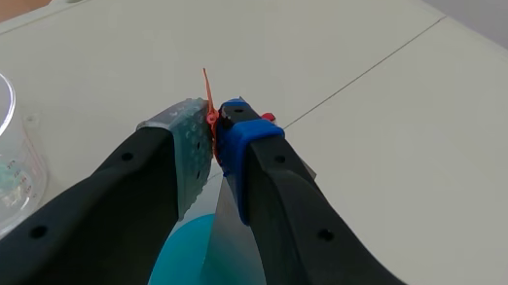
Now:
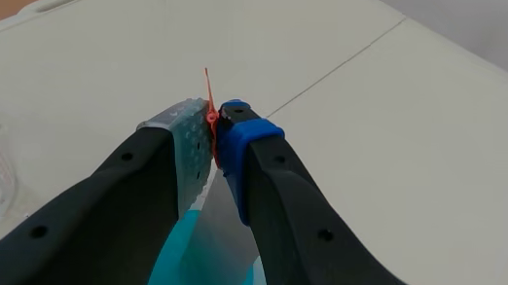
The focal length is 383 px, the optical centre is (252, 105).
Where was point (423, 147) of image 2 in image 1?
[464, 153]
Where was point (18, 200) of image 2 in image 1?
[48, 194]
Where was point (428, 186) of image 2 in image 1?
[469, 194]
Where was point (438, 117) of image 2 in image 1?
[479, 122]
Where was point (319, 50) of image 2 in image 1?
[354, 48]
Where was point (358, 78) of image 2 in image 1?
[395, 78]
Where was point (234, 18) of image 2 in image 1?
[265, 13]
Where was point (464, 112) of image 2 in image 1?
[507, 117]
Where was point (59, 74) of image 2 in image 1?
[90, 66]
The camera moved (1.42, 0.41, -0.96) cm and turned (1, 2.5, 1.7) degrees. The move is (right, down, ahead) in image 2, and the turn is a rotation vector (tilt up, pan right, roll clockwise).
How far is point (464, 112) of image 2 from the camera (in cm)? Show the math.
Match in image 1: (507, 117)
Lens distortion: too large to triangulate
Estimated depth ≈ 35.5 cm
